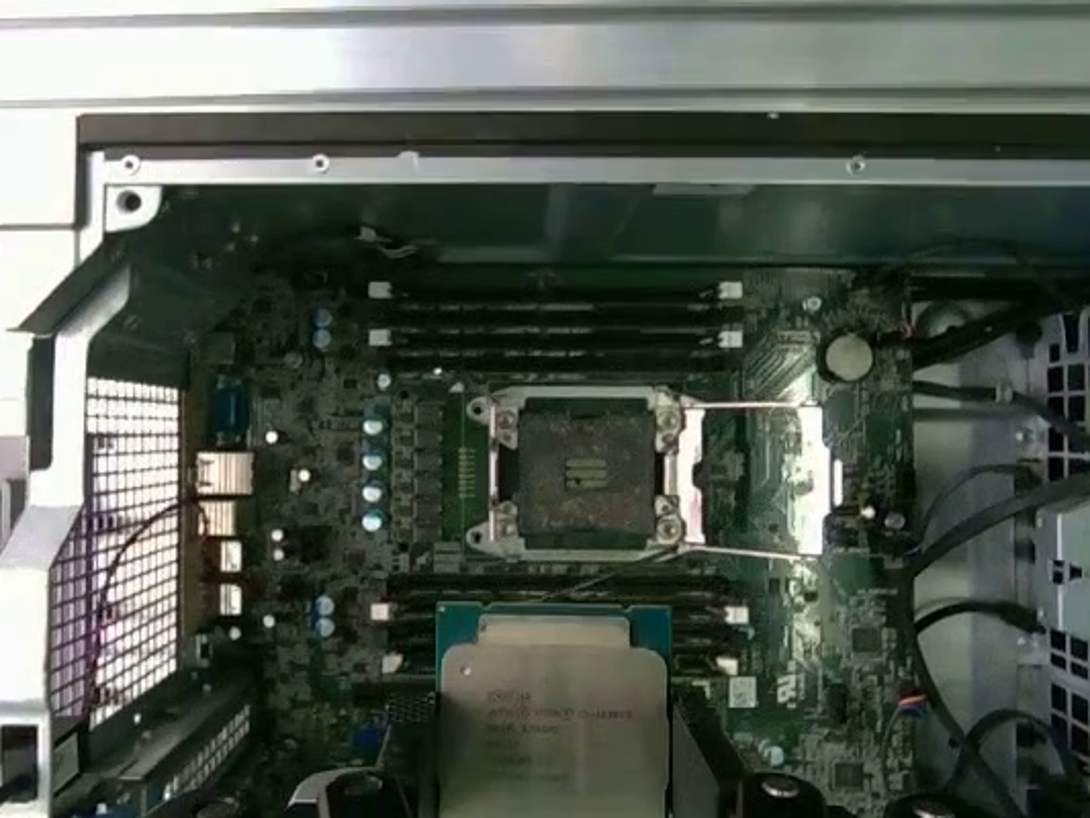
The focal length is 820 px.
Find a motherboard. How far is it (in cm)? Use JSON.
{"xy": [675, 438], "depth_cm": 34.9}
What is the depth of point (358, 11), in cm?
38.4
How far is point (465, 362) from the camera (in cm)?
35.5
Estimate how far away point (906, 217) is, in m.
0.257
